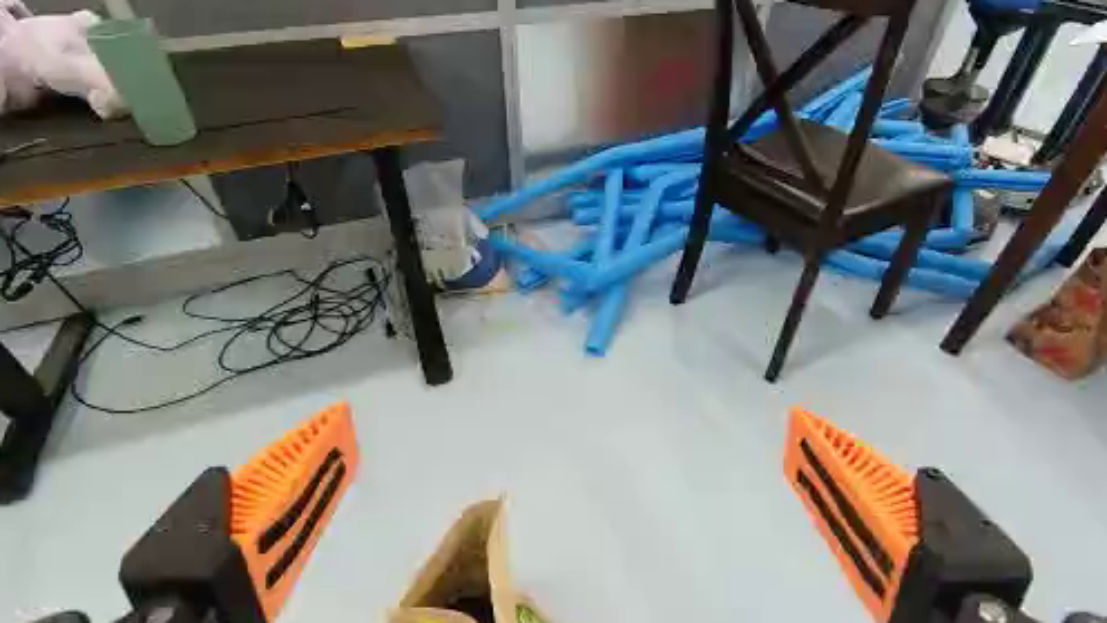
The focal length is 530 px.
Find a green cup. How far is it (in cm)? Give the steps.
Position in the image: (128, 50)
Edge pixels: (121, 92), (171, 67)
Apparent size = √((171 − 121)² + (92 − 67)²) = 56 px
Real size ≈ 8.1 cm
Distance from the camera = focal length × real size / apparent size = 530 × 8.1 / 56 = 76.7 cm
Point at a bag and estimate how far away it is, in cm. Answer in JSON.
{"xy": [1083, 324], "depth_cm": 126.3}
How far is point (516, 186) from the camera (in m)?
1.761
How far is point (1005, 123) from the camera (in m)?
2.077
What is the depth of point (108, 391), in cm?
128.8
